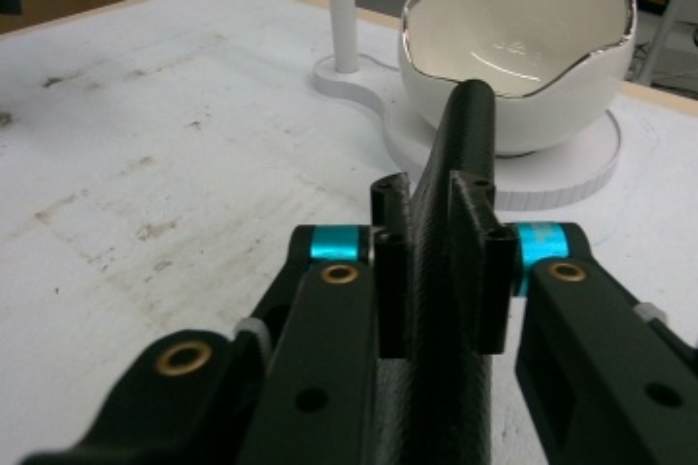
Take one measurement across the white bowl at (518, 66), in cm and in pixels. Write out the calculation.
True size ~ 12.0 cm
Edges: (402, 77), (621, 77)
Size in pixels = 621 - 402 = 219 px
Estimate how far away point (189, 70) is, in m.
0.393
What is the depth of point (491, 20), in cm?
29.4
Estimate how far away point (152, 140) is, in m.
0.311
